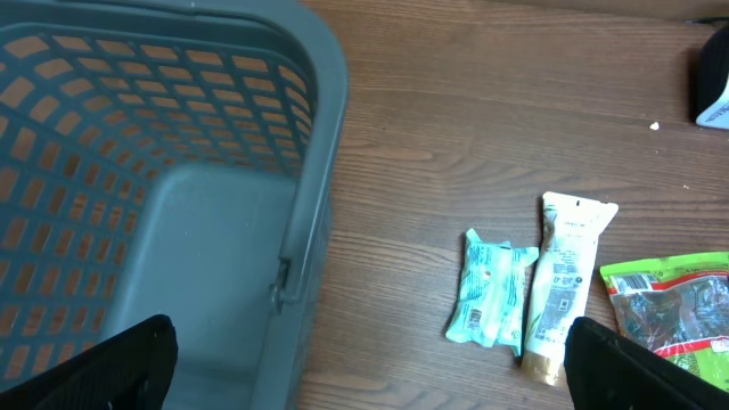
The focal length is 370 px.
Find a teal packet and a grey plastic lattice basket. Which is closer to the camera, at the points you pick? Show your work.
Teal packet: at (490, 308), depth ≈ 40.1 cm
Grey plastic lattice basket: at (173, 98), depth ≈ 32.1 cm
Compare the depths: 32.1 < 40.1
Closer to the camera: grey plastic lattice basket
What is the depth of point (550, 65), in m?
0.51
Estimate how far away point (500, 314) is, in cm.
39.9
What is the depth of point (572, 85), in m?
0.50
